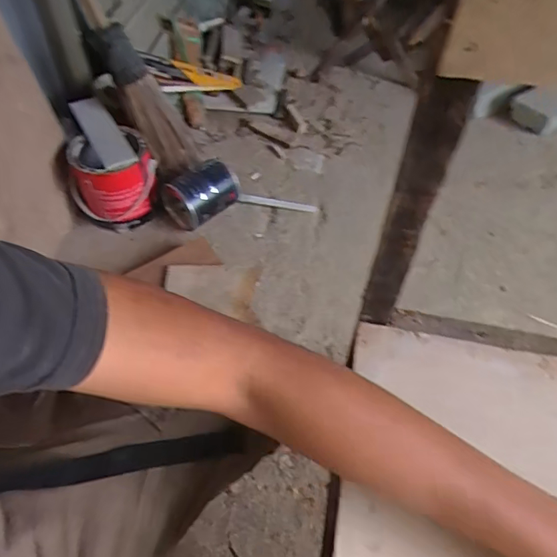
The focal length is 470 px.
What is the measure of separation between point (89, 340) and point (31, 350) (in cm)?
3.1

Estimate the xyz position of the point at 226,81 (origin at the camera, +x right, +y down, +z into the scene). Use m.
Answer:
(-0.145, -0.554, 1.328)

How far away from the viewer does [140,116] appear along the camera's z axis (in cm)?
97.9

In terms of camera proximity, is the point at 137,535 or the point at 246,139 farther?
the point at 246,139

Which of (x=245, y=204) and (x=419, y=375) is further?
(x=245, y=204)

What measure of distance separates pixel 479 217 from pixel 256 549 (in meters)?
0.83

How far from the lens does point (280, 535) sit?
679 millimetres

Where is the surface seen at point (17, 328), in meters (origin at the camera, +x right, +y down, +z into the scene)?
(-0.129, 0.025, 0.234)

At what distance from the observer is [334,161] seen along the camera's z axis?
1152 mm

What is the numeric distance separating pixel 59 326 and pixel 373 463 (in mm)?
213

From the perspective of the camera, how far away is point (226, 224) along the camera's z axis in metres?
1.02

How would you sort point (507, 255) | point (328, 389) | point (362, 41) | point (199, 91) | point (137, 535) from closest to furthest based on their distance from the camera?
point (328, 389), point (137, 535), point (507, 255), point (199, 91), point (362, 41)

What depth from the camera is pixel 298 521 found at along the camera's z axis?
0.69 metres

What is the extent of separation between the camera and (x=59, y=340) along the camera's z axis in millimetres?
251

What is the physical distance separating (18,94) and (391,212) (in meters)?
0.75

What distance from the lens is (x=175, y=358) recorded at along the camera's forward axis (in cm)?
28.0

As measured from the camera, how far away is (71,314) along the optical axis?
26.2cm

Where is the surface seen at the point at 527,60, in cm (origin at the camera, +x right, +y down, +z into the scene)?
(12.9, -11.3, 24.4)

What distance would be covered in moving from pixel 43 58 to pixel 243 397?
110.6 cm

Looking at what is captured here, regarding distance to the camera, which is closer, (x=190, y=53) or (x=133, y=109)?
(x=133, y=109)

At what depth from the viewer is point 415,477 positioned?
309 millimetres

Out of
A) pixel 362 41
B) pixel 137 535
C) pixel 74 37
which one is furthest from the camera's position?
pixel 362 41

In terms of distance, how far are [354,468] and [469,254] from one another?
0.77m
